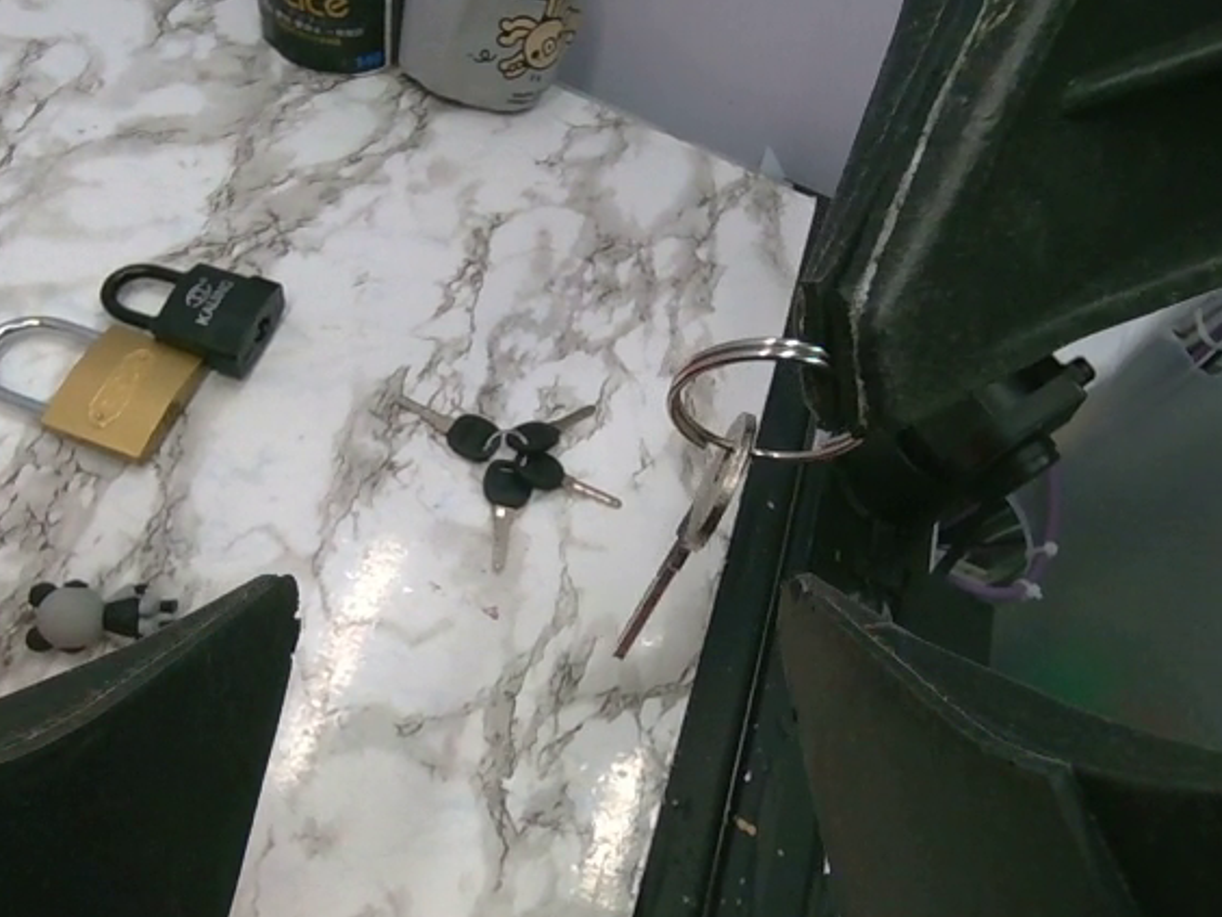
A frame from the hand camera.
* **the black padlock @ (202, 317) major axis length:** 88 mm
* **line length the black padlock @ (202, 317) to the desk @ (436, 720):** 239 mm
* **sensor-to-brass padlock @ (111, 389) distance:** 415 mm
